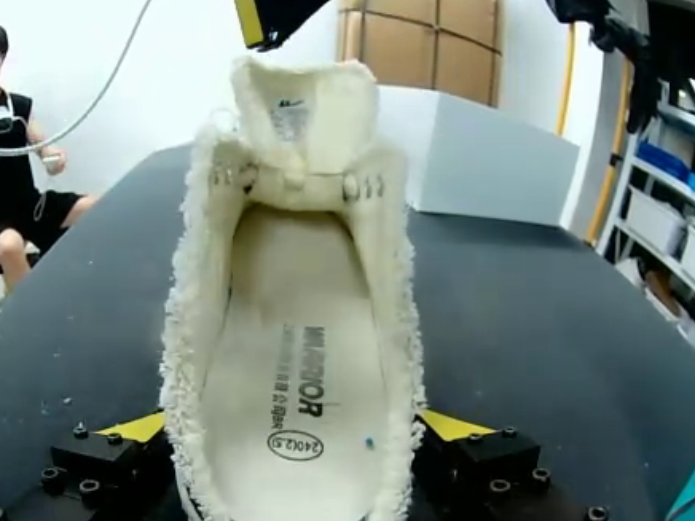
[request] Which has the larger distance to the camera, pixel (404, 250) or pixel (412, 423)?
[reply] Pixel (404, 250).
[request] How much distance separates the camera from pixel (517, 118)?
[reply] About 36.4 cm.
[request] Depth to pixel (448, 517), please.
[reply] About 6.8 cm.
[request] Compare the depth of pixel (402, 419) and pixel (571, 250); which is closer to the camera?
[reply] Pixel (402, 419).
[request] What's the distance to pixel (310, 391) from the camera position?
[reply] About 10.7 cm.
[request] Measure the straight-line distance from pixel (448, 517) to pixel (571, 250).
[reply] About 43.3 cm.
